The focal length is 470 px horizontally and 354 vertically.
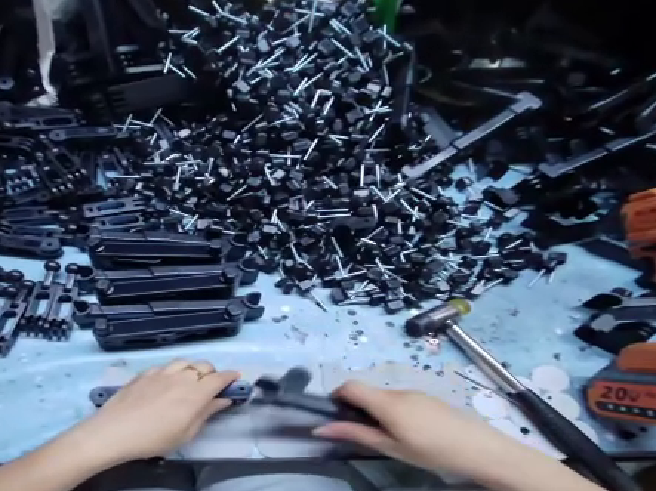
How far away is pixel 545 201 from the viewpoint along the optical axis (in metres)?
0.59

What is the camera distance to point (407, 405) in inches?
12.83

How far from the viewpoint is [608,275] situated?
0.60 meters

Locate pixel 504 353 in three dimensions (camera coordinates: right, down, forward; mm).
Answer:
(164, 142, 493)

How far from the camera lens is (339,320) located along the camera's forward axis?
0.47 meters

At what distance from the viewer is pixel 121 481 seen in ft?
1.23

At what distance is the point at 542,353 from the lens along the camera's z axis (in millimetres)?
508

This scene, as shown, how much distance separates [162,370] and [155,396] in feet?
0.14

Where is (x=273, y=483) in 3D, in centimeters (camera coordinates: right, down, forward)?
(-4.1, 27.4, 36.6)

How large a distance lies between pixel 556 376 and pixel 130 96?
585mm

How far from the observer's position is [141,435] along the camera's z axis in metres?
0.27

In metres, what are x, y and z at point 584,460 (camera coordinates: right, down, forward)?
(0.211, 0.240, 0.417)

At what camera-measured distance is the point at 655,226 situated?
459mm

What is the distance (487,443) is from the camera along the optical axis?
0.31 m
